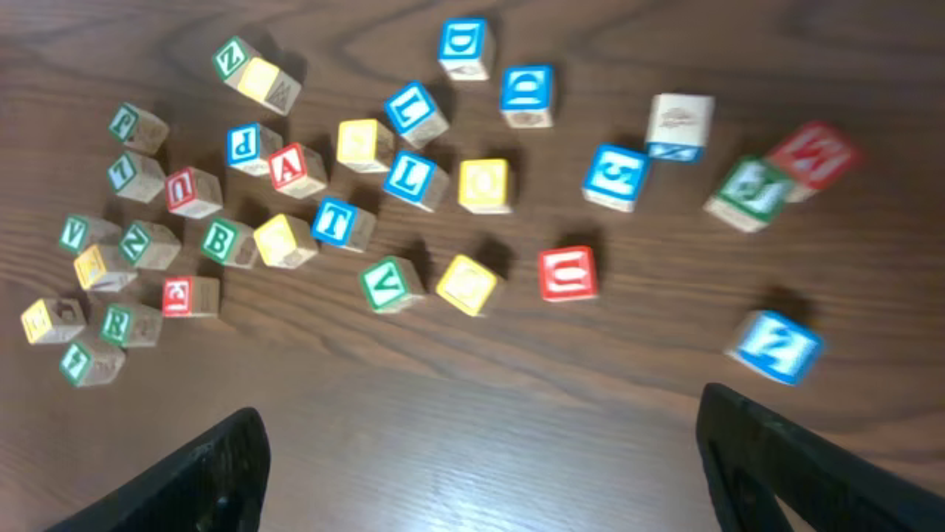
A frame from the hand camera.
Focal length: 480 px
Relative to the end effector, the red block at 566,265 falls on the right.
Only counting the approach direction, the yellow cube at 483,175 is forward of the fingertip plane by 236 mm.
Along where the gripper points, the separation between its tips and the yellow block at 467,282 is 203 mm.
In the pointing direction, the distance still to close between the jaws and the red block at 566,265 is 192 mm.
